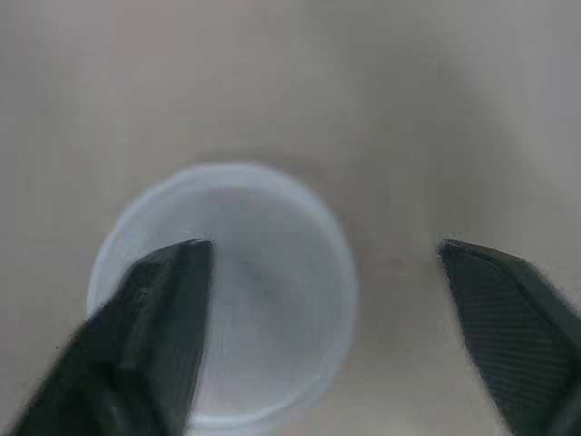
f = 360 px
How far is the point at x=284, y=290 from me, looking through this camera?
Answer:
9.6 centimetres
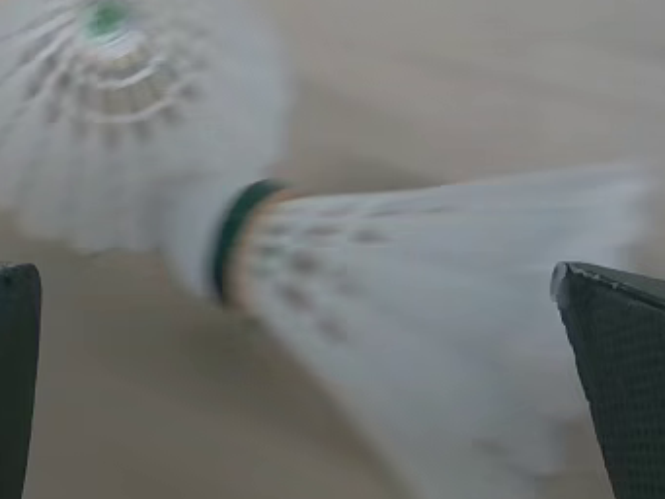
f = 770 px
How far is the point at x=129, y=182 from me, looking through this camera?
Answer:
14.1 centimetres
